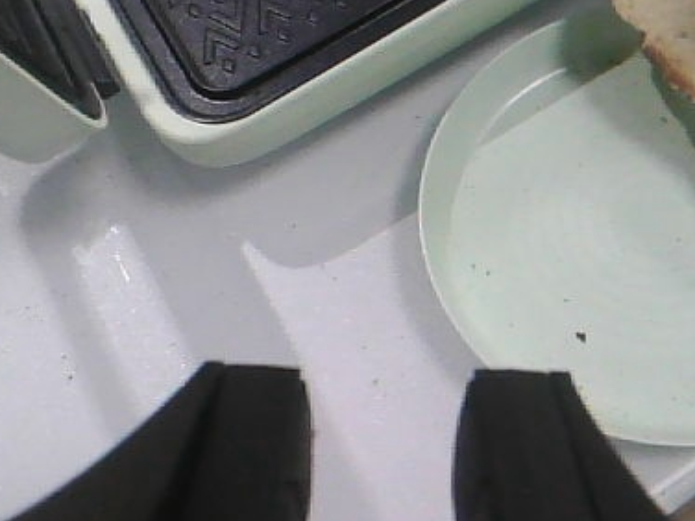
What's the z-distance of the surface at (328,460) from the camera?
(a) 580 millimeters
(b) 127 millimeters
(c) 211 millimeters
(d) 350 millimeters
(d) 350 millimeters
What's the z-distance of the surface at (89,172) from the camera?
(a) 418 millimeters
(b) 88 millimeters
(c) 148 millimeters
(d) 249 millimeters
(a) 418 millimeters
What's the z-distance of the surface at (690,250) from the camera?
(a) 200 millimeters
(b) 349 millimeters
(b) 349 millimeters
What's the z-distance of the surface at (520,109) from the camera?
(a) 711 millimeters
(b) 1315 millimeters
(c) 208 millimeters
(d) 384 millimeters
(d) 384 millimeters
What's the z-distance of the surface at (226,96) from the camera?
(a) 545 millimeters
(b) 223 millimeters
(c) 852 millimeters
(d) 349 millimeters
(d) 349 millimeters
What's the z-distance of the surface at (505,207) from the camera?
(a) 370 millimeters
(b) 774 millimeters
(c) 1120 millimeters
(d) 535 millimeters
(a) 370 millimeters
